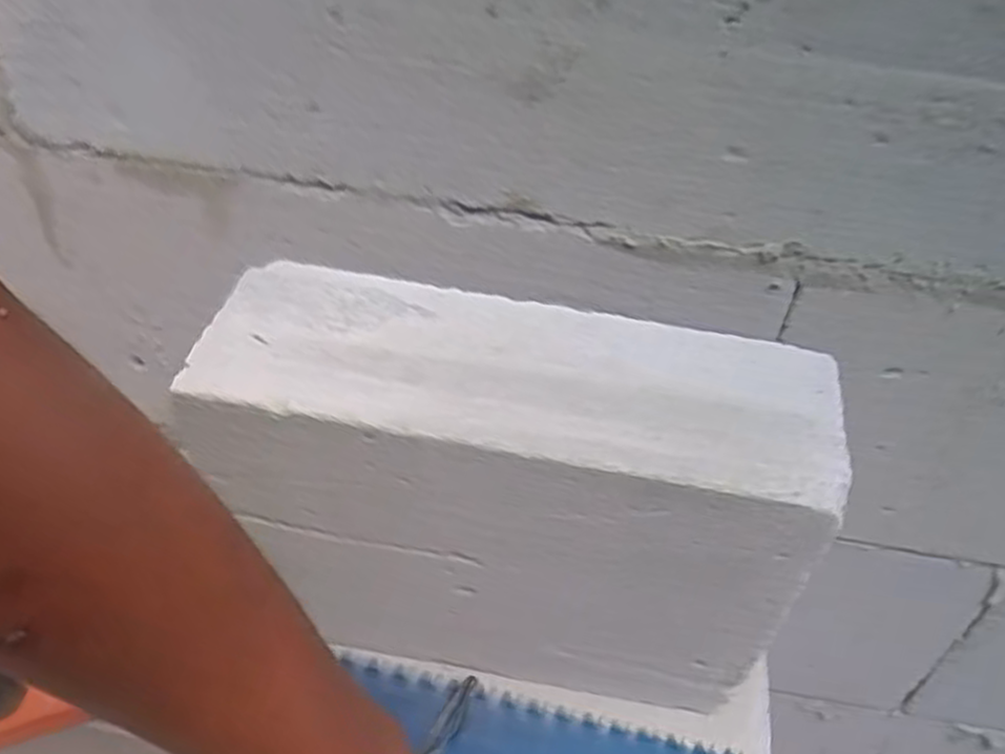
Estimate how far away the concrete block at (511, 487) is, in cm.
43.9
